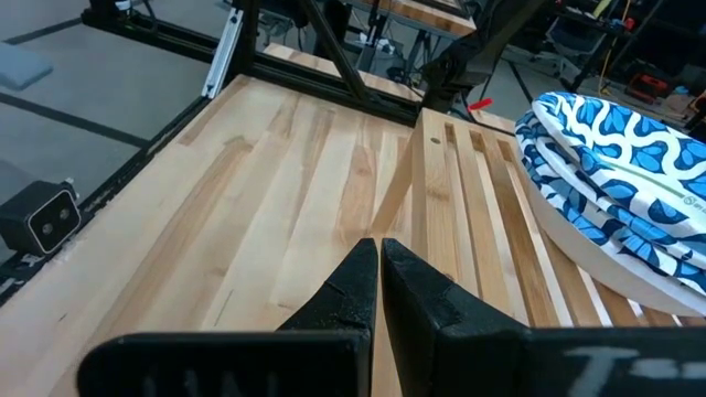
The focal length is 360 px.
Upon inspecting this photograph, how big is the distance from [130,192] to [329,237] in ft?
0.72

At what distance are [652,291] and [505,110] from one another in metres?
3.56

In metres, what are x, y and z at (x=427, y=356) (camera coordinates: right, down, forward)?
(0.014, 0.029, 0.067)

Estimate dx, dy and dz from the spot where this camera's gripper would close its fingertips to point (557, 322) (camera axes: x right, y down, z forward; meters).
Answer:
(0.096, 0.045, 0.073)

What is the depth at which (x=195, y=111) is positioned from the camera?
20.66 inches

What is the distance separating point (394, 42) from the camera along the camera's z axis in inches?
123.69

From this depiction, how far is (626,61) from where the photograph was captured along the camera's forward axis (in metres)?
4.62

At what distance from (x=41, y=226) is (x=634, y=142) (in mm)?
477

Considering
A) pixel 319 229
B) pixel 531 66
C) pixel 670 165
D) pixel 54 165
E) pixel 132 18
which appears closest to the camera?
pixel 670 165

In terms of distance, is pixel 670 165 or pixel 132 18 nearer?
pixel 670 165

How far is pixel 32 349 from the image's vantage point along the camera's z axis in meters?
0.26

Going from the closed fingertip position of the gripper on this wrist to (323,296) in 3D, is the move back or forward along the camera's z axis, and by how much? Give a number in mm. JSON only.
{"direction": "back", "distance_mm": 39}

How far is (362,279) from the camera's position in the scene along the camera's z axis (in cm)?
7.8

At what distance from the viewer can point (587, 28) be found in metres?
4.50

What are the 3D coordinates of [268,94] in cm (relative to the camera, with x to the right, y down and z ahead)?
(-14.2, -18.0, 62.3)

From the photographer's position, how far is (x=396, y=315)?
88 millimetres

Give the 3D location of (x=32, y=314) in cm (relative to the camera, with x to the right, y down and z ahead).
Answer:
(-24.3, 8.9, 27.2)

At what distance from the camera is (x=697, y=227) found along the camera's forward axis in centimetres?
15.0

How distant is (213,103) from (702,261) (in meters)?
0.57

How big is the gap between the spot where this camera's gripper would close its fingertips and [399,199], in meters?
0.29

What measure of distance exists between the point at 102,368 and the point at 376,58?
3.16 meters

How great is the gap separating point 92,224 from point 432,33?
156.7 centimetres

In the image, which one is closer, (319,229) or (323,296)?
(323,296)

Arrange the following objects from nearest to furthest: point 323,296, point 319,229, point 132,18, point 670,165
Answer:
point 323,296 → point 670,165 → point 319,229 → point 132,18

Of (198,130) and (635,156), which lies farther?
(198,130)

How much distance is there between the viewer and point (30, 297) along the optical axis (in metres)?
0.28

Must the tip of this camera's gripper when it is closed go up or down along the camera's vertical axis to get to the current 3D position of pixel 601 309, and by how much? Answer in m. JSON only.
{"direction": "down", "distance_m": 0.043}
